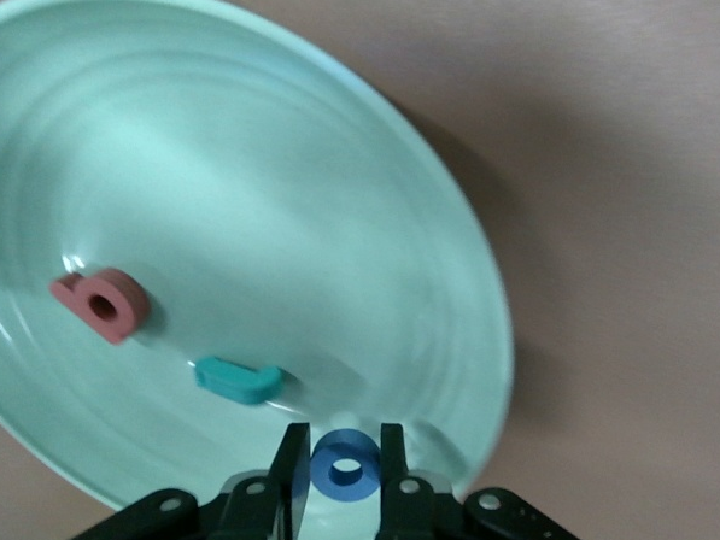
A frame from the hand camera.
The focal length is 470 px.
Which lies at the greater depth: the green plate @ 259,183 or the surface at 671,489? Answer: The surface at 671,489
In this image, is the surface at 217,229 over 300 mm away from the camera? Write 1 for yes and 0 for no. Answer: 0
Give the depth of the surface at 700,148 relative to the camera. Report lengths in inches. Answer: Approx. 4.6 in
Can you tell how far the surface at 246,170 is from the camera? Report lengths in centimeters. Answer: Approx. 14.1 cm
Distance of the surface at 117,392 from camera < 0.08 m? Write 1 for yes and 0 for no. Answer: 0
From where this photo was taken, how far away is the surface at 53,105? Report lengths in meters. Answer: Approx. 0.140 m
